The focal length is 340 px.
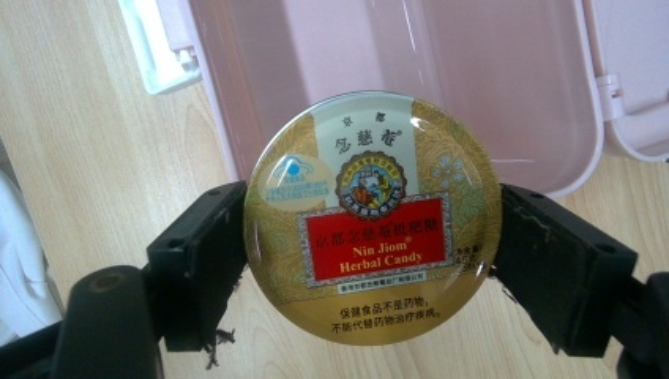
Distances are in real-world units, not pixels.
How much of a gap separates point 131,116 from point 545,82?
0.257 m

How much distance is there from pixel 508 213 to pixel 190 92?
23.0cm

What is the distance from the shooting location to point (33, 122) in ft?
0.769

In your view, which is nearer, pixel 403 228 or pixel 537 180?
pixel 403 228

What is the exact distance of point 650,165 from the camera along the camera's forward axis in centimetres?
30.2

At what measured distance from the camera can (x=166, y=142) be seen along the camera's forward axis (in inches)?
9.68

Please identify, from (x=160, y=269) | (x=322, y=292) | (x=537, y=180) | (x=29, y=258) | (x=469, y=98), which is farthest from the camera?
(x=29, y=258)

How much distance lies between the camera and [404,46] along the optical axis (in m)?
0.260

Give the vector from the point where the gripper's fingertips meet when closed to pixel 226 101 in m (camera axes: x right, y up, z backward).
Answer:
(-0.051, 0.041, -0.023)

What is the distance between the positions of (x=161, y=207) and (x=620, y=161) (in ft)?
1.252

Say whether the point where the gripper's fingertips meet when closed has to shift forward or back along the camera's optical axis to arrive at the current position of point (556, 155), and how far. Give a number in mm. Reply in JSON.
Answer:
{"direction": "forward", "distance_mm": 50}

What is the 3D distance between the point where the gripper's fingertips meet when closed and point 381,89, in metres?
0.172

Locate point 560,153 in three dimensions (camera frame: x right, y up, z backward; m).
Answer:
(0.107, 0.017, -0.160)

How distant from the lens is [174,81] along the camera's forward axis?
14.0 centimetres

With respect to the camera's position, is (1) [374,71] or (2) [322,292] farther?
(1) [374,71]

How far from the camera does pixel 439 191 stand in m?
0.083

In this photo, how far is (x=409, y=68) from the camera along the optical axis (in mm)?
262

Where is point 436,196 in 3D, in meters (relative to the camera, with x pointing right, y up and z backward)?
(0.025, -0.002, -0.083)

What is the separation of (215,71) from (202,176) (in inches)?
5.37

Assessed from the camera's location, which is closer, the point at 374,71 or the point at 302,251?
the point at 302,251

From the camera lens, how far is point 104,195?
0.244 meters

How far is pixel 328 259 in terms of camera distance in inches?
3.33

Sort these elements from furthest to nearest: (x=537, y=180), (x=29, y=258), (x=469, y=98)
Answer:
(x=29, y=258)
(x=469, y=98)
(x=537, y=180)

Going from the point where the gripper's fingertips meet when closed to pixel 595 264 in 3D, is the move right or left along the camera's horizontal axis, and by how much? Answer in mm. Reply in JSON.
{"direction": "right", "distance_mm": 40}

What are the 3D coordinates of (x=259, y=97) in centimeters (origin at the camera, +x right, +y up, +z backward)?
(-5.4, 6.7, -25.0)

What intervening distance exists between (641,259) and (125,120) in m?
0.446

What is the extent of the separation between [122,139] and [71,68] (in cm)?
5.7
